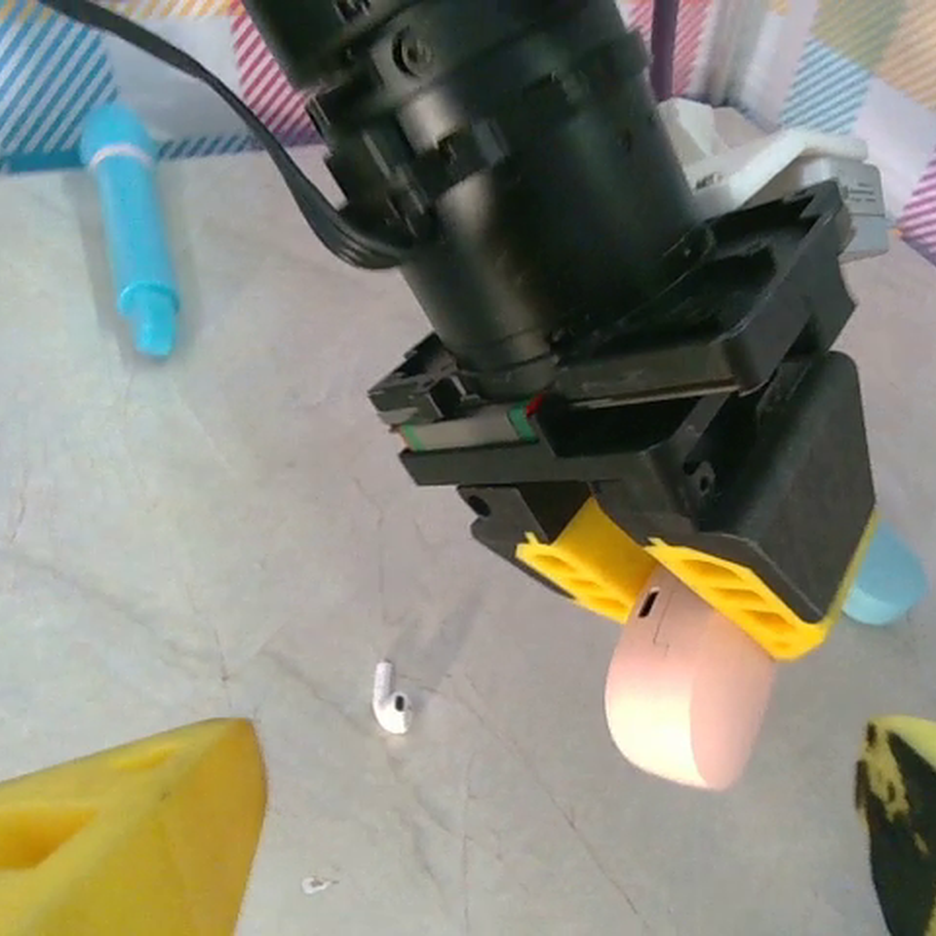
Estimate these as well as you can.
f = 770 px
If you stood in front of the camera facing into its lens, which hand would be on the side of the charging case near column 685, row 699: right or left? left
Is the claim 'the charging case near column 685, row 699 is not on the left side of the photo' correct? yes
